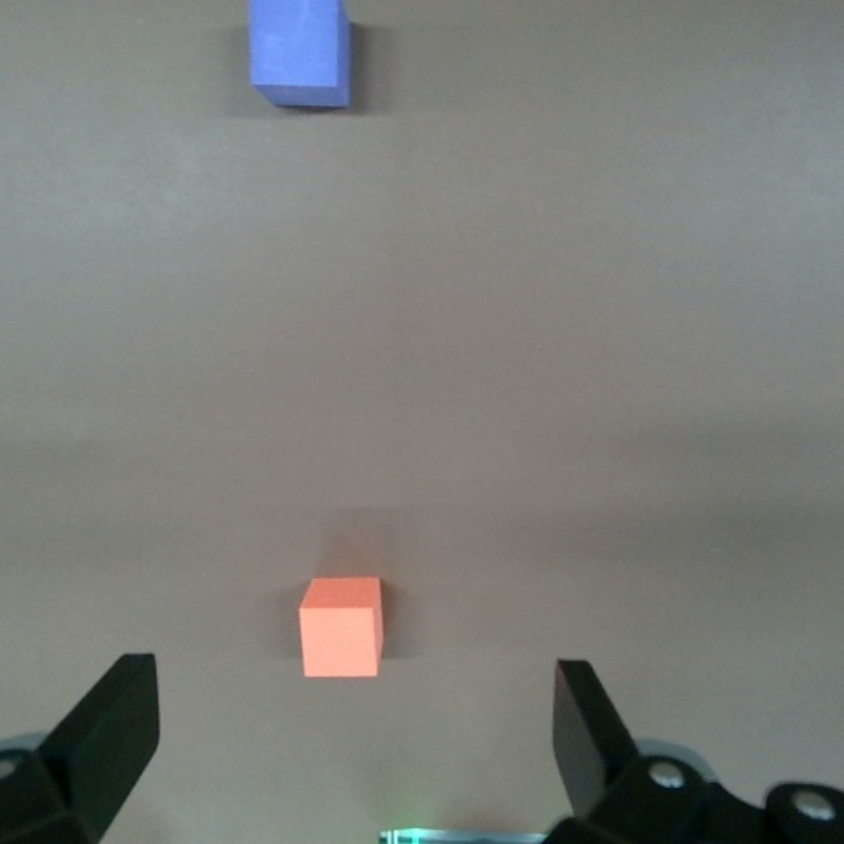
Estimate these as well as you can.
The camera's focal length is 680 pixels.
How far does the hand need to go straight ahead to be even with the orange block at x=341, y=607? 37.4 centimeters forward.
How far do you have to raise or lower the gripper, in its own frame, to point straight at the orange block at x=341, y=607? It's 13.2 centimeters down.
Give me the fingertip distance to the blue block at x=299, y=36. 43.3 centimeters.
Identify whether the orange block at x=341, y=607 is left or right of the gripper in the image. The orange block at x=341, y=607? left.
